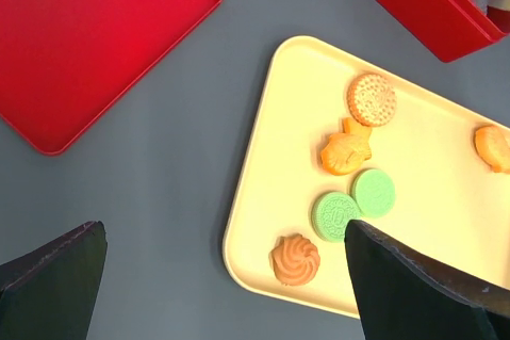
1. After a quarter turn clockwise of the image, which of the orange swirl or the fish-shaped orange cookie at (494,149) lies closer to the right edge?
the fish-shaped orange cookie
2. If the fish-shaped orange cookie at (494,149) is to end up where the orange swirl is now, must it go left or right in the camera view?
left
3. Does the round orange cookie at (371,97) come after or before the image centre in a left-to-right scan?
after
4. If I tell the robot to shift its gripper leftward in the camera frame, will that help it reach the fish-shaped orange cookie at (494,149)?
no
